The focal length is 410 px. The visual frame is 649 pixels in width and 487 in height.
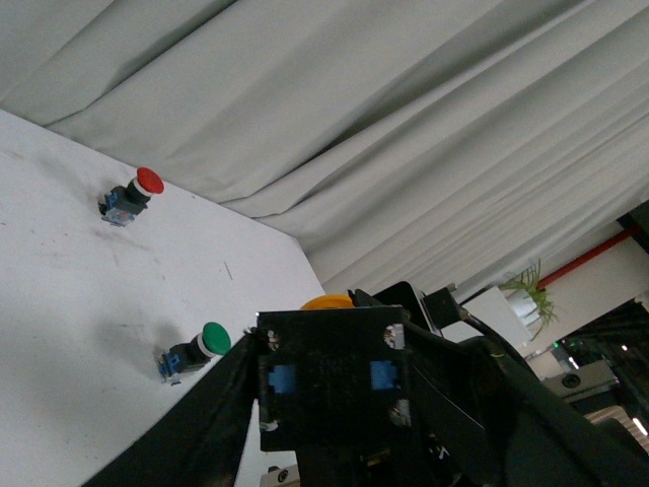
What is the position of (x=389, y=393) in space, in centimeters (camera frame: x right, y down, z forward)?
(1.5, 3.3, 9.3)

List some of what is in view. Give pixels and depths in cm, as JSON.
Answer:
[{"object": "green-capped button", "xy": [197, 348], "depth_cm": 41.4}, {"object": "red-capped button", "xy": [132, 196], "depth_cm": 48.3}]

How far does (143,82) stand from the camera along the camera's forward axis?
475mm

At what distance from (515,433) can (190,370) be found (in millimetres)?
403

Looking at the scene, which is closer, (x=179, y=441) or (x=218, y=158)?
(x=179, y=441)

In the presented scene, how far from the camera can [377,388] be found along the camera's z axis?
0.305 feet

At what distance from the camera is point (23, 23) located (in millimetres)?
366

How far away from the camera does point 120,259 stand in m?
0.472

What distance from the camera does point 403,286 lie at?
22.4 centimetres

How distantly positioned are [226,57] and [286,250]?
0.509 m

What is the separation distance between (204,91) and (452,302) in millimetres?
438

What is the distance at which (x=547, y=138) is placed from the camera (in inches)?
38.32

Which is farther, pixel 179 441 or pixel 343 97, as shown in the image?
pixel 343 97

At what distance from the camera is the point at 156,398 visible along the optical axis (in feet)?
1.316

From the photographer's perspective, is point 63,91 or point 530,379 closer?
point 530,379

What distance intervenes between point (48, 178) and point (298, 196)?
465 mm

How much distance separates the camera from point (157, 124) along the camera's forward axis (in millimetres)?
539

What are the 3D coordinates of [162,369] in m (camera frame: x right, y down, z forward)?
(-0.171, 0.127, 0.423)
